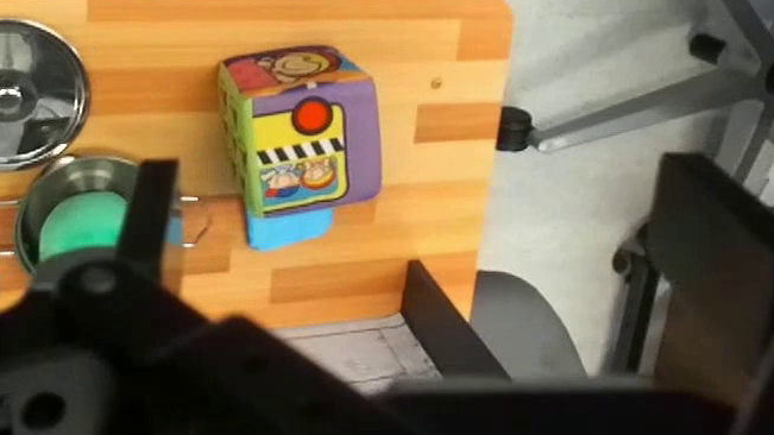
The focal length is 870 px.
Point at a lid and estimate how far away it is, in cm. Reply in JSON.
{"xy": [6, 77], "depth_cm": 52.5}
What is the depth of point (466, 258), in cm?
66.0
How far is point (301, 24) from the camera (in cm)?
56.6
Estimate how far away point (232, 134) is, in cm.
54.1
